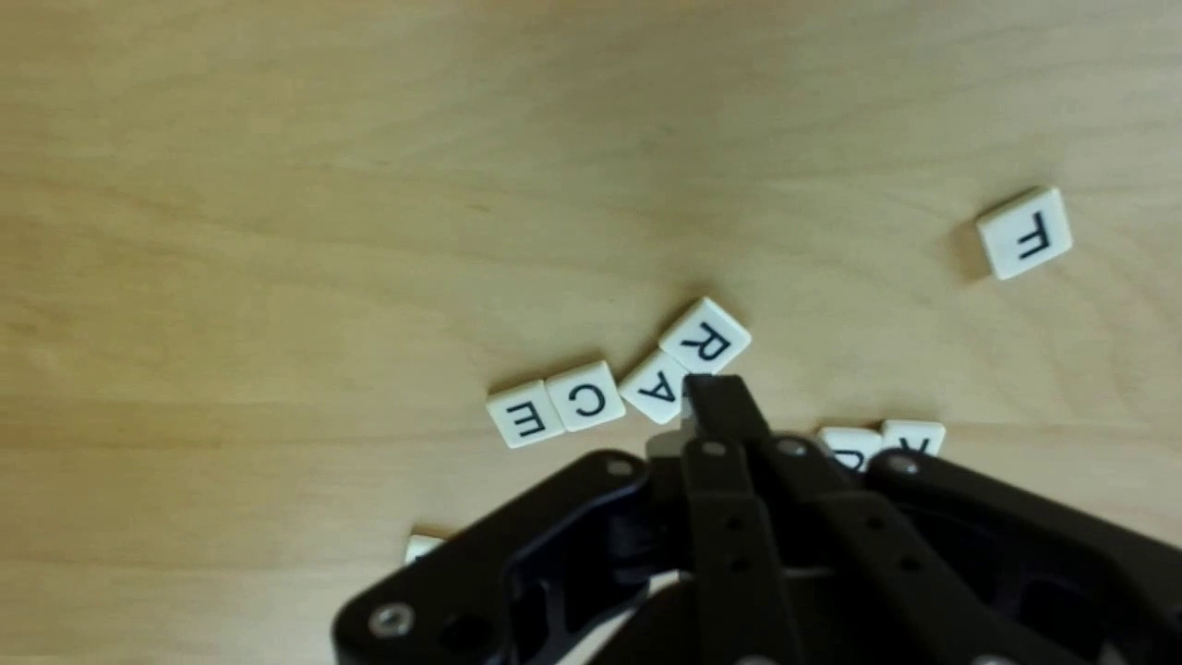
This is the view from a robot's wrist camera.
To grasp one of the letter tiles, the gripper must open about 0.7 inches.
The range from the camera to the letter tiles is 7.6 inches.
